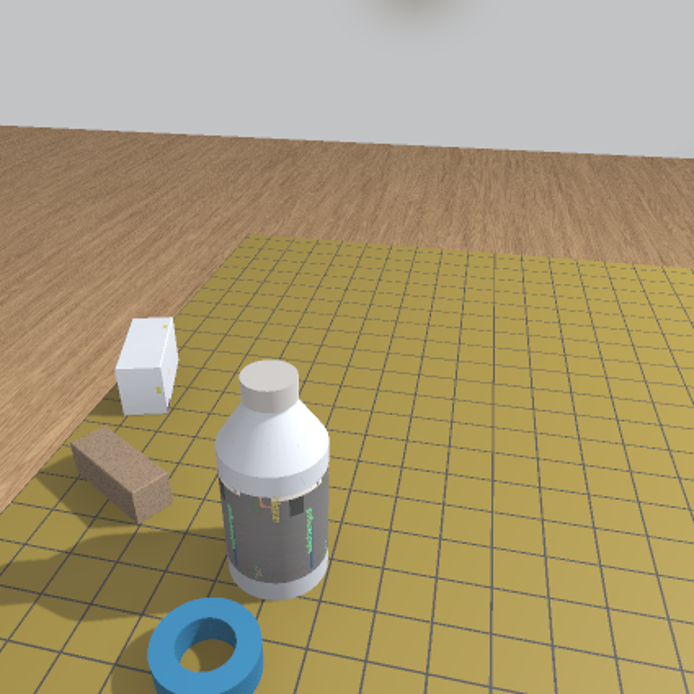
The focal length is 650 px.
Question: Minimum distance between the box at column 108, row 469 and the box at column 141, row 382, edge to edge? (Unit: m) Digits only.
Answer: 0.05

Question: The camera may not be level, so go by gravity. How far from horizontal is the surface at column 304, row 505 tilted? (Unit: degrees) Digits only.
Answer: 90

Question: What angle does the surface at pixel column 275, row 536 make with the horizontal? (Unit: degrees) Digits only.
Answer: 90

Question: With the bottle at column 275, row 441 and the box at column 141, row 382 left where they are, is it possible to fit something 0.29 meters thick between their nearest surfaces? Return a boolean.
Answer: false

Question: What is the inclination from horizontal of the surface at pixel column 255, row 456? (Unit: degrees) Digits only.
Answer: 56

